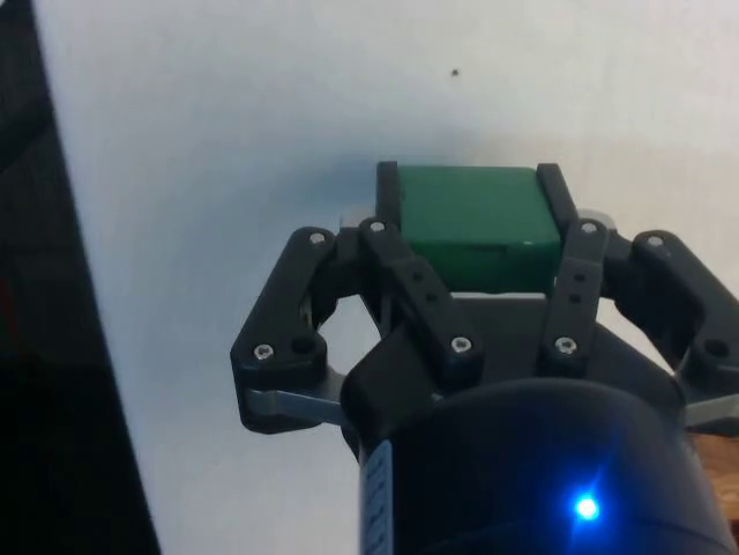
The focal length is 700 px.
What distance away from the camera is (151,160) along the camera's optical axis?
0.315m

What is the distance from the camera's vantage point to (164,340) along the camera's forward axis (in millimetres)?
381

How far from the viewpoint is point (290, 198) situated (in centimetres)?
32.3

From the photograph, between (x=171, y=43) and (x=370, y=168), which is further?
(x=370, y=168)

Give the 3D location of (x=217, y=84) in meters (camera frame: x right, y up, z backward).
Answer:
(-0.064, 0.085, -0.292)

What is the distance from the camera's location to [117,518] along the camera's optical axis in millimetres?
1395

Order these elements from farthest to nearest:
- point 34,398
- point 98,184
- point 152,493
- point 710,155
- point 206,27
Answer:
point 34,398
point 152,493
point 98,184
point 710,155
point 206,27

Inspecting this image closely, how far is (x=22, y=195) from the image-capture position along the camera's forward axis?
4.196 ft

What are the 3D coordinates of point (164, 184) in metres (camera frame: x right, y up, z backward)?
(-0.095, 0.048, -0.322)

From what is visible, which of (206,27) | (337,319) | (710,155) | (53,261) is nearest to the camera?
(206,27)

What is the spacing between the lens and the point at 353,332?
37.1cm

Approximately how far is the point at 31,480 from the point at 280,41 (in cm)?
134.7

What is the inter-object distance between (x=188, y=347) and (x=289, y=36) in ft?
0.593

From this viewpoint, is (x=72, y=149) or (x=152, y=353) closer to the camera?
(x=72, y=149)

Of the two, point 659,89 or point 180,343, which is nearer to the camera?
point 659,89

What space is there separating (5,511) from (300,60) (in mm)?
1337

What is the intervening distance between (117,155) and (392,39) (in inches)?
5.22

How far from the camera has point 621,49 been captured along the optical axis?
0.902ft

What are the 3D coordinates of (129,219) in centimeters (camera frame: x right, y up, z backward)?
(-11.5, 3.4, -33.5)

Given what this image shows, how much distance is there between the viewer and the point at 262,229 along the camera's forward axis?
0.334m

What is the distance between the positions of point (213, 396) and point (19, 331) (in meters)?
1.231

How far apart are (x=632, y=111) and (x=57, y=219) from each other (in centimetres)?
122.2

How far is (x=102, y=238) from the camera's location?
34.3cm
